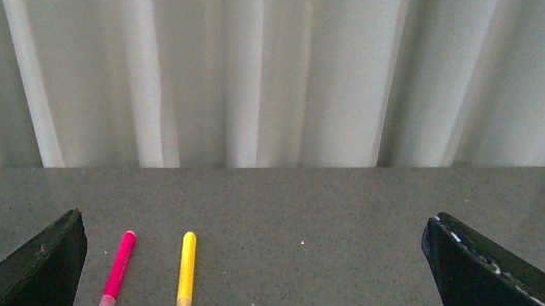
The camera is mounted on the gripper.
How far ahead of your fingertips is the pink pen at <115, 280>, counting only the way the gripper faces? I'd say 22.6 cm.
Which way is the pink pen at <115, 280> from the gripper, left or right? Left, as far as I can tell.
In the wrist-mounted camera's frame, is an up or a down shift needed to point at the pink pen at <115, 280>? Shift down.
